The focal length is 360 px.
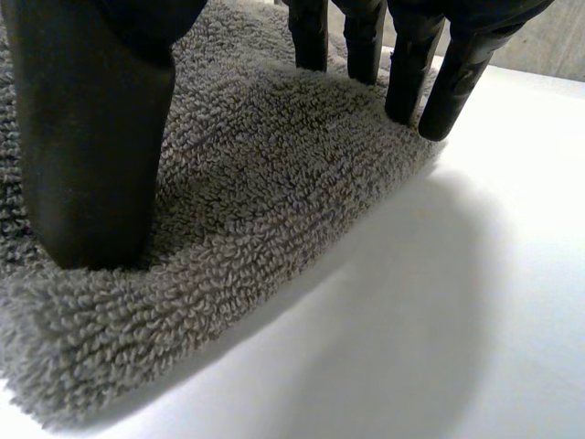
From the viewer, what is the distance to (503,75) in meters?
0.469

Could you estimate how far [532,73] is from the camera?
48.9 centimetres

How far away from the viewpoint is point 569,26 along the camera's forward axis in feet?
1.525

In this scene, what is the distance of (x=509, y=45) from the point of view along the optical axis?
517 mm

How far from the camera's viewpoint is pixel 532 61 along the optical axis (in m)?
0.504
